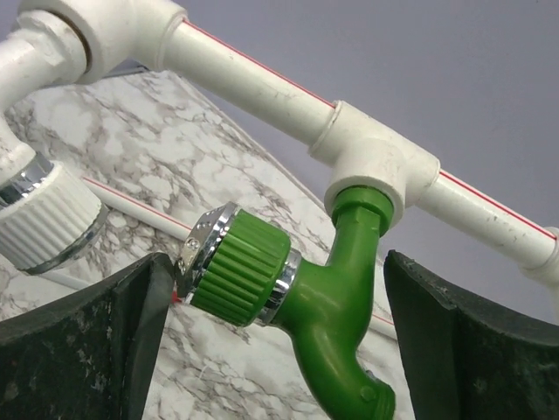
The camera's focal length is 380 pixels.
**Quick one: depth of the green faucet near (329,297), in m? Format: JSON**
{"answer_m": 0.131}

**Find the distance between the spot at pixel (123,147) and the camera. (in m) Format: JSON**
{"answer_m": 0.648}

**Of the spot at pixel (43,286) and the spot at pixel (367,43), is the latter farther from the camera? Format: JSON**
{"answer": true}

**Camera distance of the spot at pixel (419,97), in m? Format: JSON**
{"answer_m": 0.588}

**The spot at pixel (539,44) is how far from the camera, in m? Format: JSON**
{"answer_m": 0.471}

